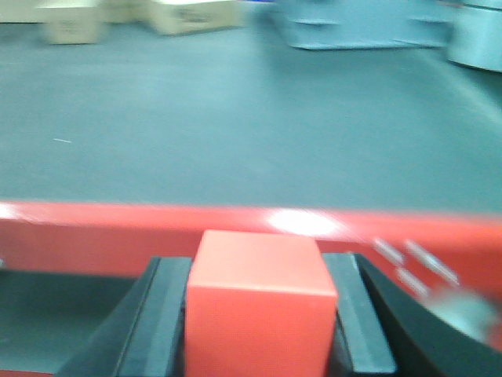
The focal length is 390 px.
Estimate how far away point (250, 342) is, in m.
0.09
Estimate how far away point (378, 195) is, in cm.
56.4
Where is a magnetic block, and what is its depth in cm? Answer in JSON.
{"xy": [260, 303], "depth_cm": 8.4}
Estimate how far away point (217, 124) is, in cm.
71.3
